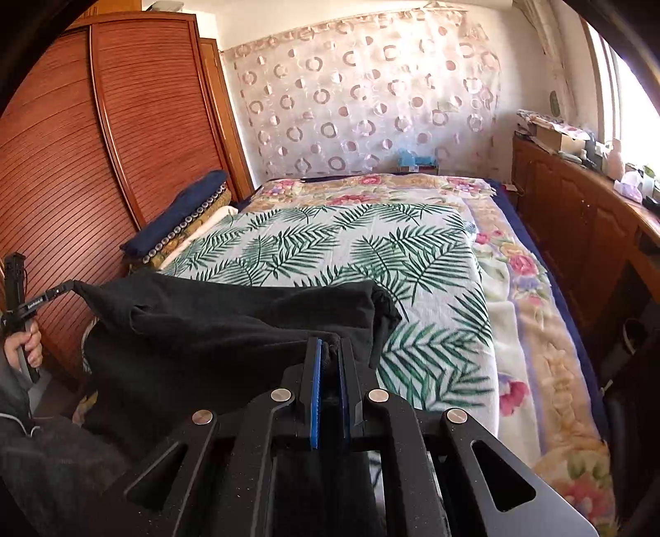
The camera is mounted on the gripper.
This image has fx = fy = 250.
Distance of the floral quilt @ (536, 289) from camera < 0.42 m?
No.
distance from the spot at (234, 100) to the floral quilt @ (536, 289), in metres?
Roughly 2.571 m.
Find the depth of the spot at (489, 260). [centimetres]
Roughly 68.9 cm.
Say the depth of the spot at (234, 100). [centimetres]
Roughly 183.9 cm.
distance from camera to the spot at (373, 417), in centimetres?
Roughly 7.2 cm.
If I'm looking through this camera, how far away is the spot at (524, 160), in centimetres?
Roughly 130.9 cm.
